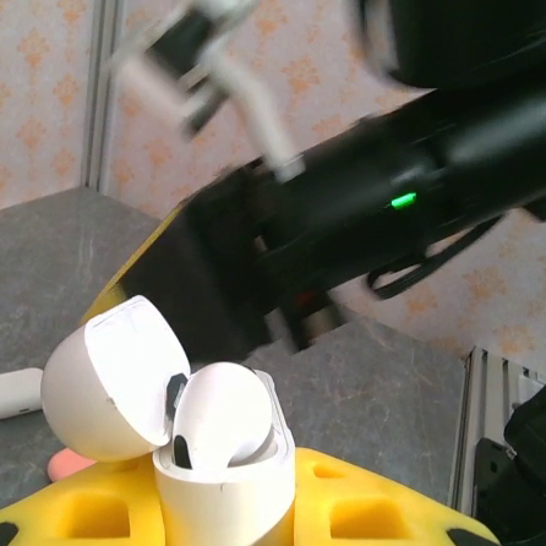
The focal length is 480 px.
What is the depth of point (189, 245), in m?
0.165
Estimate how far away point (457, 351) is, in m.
0.738
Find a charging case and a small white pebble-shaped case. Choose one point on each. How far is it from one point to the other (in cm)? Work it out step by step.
Charging case: at (109, 373), depth ≈ 6.5 cm
Small white pebble-shaped case: at (7, 394), depth ≈ 41.9 cm
Gap in the image plane ≈ 19.0 cm
Depth gap = 41.9 − 6.5 = 35.4 cm
Distance = √(gap in the image plane² + depth gap²) = √(19.0² + 35.4²) = 40.2 cm
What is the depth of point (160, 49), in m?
0.161
